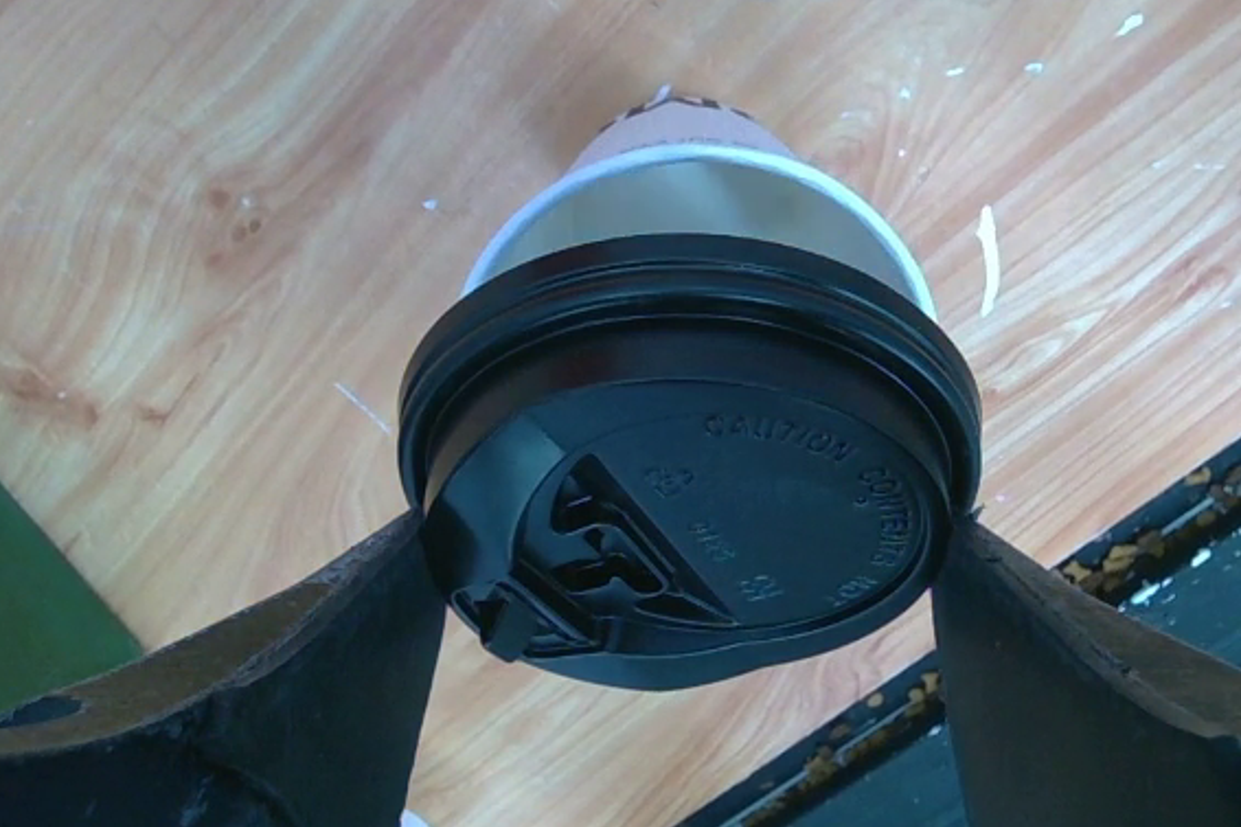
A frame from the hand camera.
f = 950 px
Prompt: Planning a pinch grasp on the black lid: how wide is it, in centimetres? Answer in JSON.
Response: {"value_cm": 8.1}

